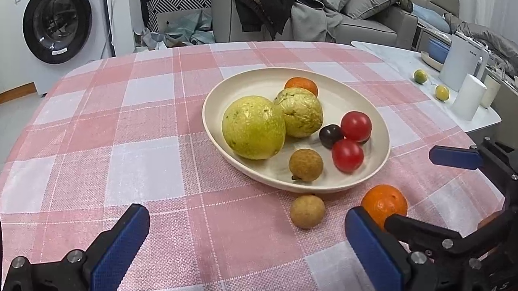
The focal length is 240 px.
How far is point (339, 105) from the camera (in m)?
0.281
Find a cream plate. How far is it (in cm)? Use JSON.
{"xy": [339, 99], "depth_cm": 28.4}
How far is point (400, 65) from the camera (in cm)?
71.5
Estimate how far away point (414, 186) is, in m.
0.193
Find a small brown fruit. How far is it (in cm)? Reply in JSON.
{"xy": [305, 161], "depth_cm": 17.7}
